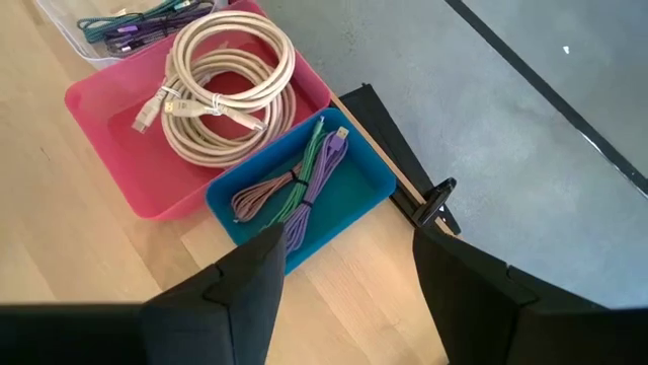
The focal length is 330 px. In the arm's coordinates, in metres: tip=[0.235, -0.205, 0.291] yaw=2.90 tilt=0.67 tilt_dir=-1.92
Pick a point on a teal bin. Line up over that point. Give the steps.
Teal bin: pixel (303, 193)
Spot straight below the gripper: (309, 272)
Error right in the picture ≈ -0.011 m
Error up in the picture ≈ 0.094 m
Picture right, in the arm's axes = (cos(yaw), sin(yaw)) = (cos(2.90), sin(2.90)) = (-0.971, 0.239)
Picture up, in the arm's axes = (-sin(yaw), cos(yaw)) = (-0.239, -0.971)
Move = error right · picture right + error up · picture up = -0.011 · (-0.971, 0.239) + 0.094 · (-0.239, -0.971) = (-0.012, -0.094) m
New position = tip + move = (0.235, -0.205) + (-0.012, -0.094) = (0.223, -0.299) m
Length of the move = √((-0.012)² + (-0.094)²) = 0.095 m
Lined up before moving (within 0.02 m)? 0.095 ≥ 0.02, so no
